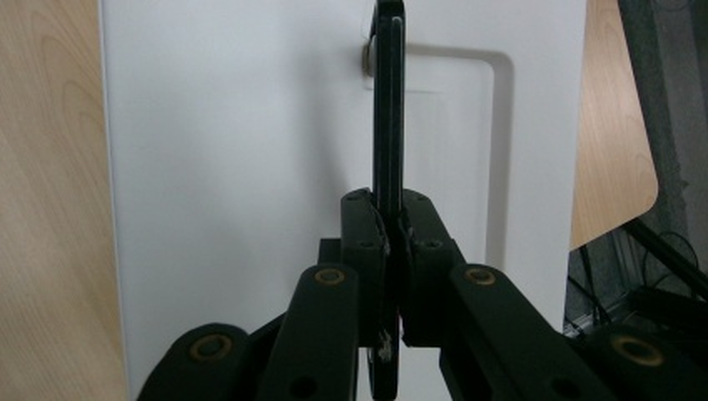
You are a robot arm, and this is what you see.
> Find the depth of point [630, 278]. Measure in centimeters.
124.4
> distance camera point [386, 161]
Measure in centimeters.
8.7
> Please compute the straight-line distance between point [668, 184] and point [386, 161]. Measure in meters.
1.580
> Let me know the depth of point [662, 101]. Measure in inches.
46.9
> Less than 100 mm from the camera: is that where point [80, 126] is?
no
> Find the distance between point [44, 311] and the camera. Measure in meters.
0.241
